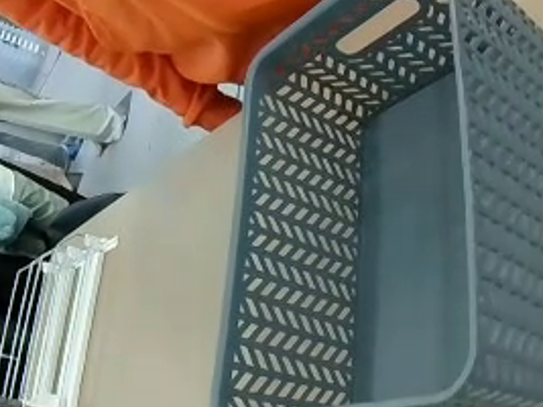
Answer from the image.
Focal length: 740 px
Is the distance from the camera to point (350, 322) greater than the distance to point (59, 261)?
No.

Is the distance from the camera to point (208, 359) greater than the distance to the basket at (293, 184)?
Yes.

Is the distance from the camera to point (182, 383) greater than the distance to point (330, 228)?
Yes.

Is the distance from the camera to point (287, 389) greater than the distance to point (405, 117)?
No.

How far is the basket at (293, 184) from point (350, 322)? [cm] Leave out the unit.
11.8

